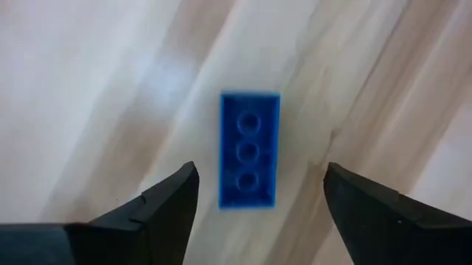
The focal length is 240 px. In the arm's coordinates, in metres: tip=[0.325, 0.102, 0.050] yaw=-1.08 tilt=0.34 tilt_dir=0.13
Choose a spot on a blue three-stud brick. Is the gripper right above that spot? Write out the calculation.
Blue three-stud brick: at (249, 150)
Spot straight below the gripper: (251, 167)
Gap right in the picture ≈ -0.001 m
Gap up in the picture ≈ 0.009 m
Picture right, in the arm's axes = (cos(yaw), sin(yaw)) = (cos(-1.08), sin(-1.08)) = (0.471, -0.882)
Picture up, in the arm's axes = (-sin(yaw), cos(yaw)) = (0.882, 0.471)
Move = gap right * picture right + gap up * picture up = -0.001 * (0.471, -0.882) + 0.009 * (0.882, 0.471) = (0.007, 0.005) m
Goal = tip + move = (0.325, 0.102) + (0.007, 0.005) = (0.332, 0.107) m
Distance to move = sqrt(0.007^2 + 0.005^2) = 0.009 m
Lined up (within 0.02 m)? 0.009 < 0.02, so yes
